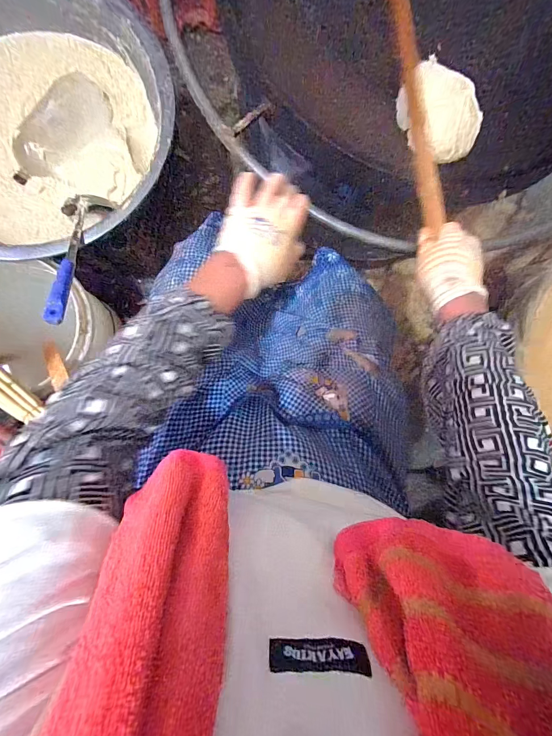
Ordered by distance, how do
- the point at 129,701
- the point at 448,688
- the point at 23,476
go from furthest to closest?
the point at 23,476 → the point at 448,688 → the point at 129,701

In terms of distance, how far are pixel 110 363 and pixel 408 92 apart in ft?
1.698

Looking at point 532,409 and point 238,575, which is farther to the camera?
point 532,409

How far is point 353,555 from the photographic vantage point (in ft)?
0.676

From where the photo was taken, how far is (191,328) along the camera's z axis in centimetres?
30.9

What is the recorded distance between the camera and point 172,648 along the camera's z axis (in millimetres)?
129

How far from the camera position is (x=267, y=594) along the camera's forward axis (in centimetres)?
18.1

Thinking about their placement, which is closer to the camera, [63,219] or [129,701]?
[129,701]

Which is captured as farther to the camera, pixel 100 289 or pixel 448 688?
pixel 100 289

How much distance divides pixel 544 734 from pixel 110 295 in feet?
2.347

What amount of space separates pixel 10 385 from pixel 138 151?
1.698ft

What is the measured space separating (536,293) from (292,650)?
2.101 feet

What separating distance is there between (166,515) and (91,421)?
107mm

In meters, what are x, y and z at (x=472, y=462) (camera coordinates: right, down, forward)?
(0.192, 0.092, 0.310)

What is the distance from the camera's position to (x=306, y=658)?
0.158 m

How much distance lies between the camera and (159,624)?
0.132 metres

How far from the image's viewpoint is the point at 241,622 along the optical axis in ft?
0.534

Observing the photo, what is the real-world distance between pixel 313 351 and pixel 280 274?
5.81 inches

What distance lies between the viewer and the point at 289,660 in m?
0.156

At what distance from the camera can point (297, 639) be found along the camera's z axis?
166 mm

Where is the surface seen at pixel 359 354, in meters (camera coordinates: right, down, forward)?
(0.124, -0.020, 0.472)

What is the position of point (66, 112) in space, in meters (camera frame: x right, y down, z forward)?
(-0.412, -0.504, 0.625)

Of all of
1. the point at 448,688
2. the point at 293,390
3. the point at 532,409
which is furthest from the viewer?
the point at 293,390
